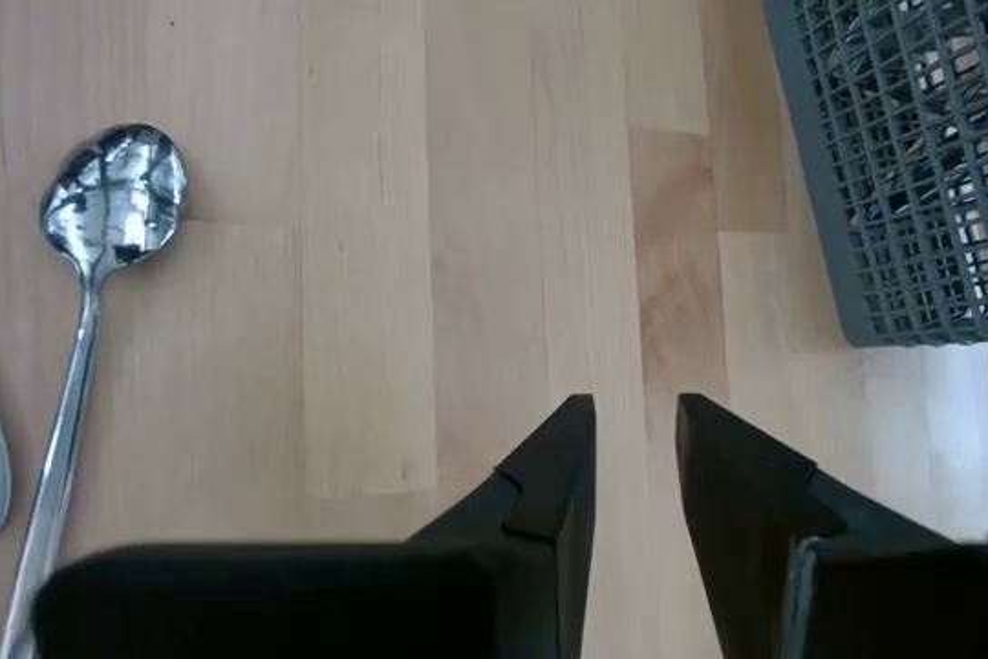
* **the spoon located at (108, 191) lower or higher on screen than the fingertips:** higher
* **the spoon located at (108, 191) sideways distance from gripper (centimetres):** left by 16.5
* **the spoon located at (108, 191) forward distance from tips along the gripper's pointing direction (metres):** 0.099
